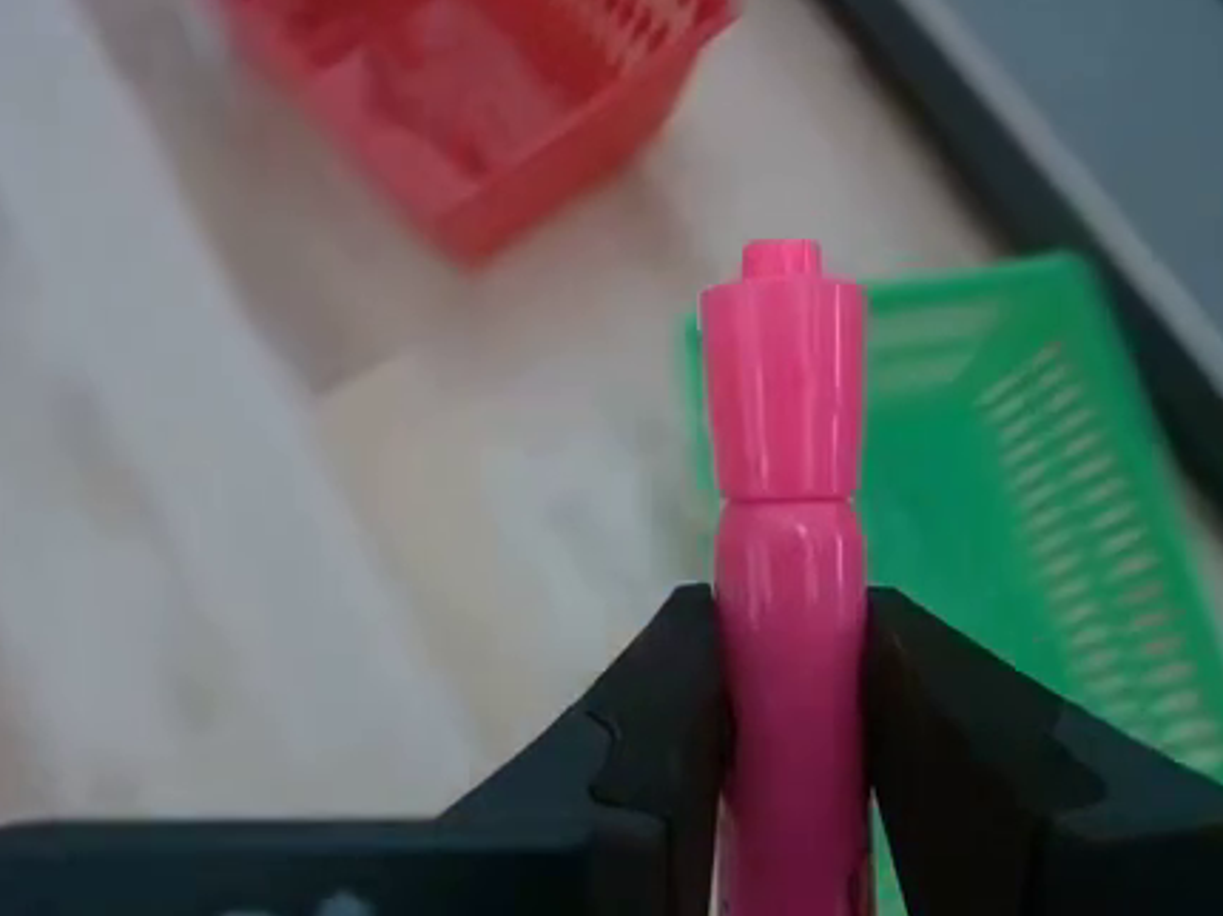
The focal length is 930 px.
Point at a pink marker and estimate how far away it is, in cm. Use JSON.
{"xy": [783, 317], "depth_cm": 9.6}
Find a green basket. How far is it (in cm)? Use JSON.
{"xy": [1016, 502], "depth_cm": 27.9}
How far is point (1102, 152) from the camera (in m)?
1.389
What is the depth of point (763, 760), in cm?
9.3
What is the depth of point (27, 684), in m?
0.234
